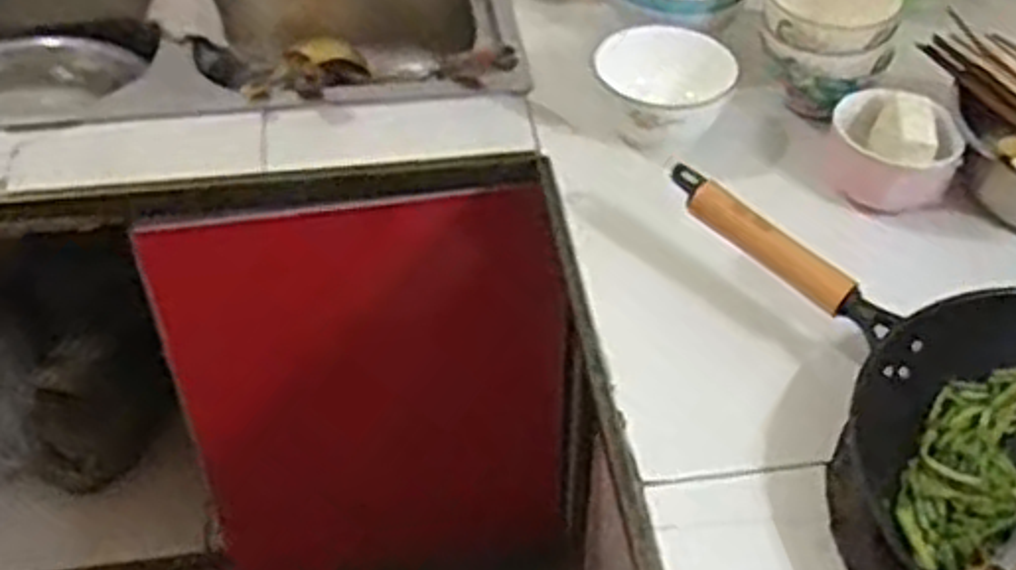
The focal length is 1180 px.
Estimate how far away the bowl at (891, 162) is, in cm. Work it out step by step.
Endpoints: (828, 149), (964, 149)
True size ~ 12.1 cm
Apparent size = 964 - 828 = 136 px
Depth = focal length * true size / apparent size = 1180 * 12.1 / 136 = 105.0 cm
